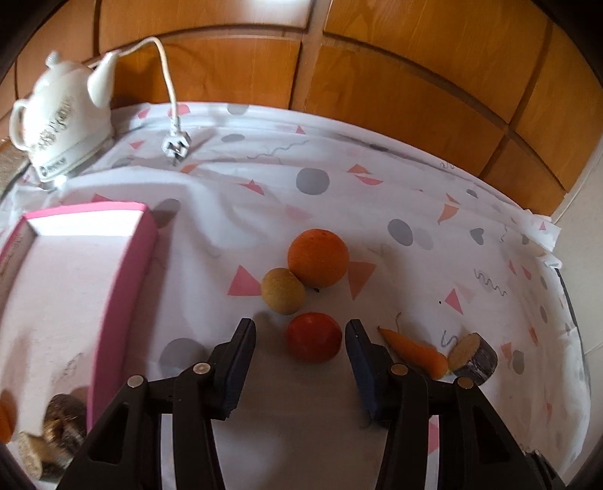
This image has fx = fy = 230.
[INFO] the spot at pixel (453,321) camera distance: 0.164 m
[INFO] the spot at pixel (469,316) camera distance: 0.172 m
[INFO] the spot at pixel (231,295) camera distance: 0.137 m
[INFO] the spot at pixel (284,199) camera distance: 0.199 m
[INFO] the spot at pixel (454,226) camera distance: 0.233 m
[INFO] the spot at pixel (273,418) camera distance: 0.101 m
